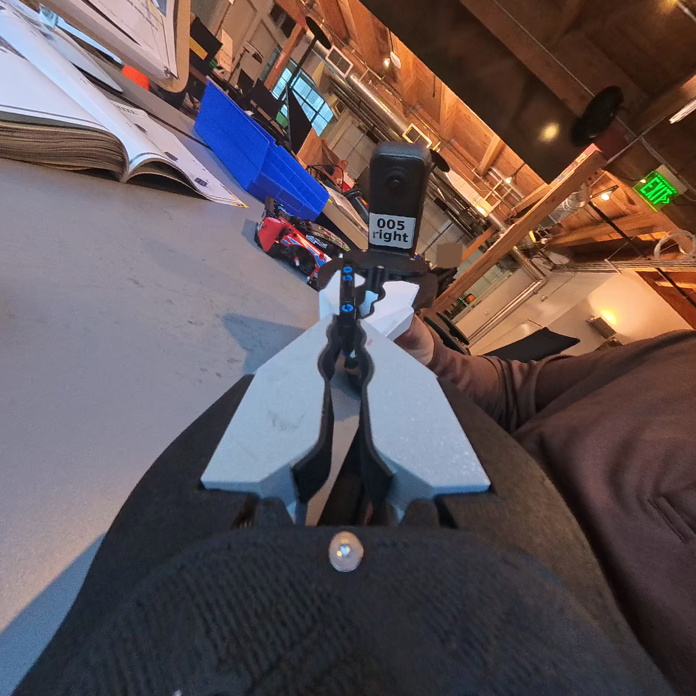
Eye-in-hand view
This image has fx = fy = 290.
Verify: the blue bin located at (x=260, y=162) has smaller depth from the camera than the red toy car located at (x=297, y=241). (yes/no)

no

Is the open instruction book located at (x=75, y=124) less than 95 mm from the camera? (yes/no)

no

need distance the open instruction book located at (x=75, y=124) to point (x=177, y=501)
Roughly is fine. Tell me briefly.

Estimated: 291 mm.

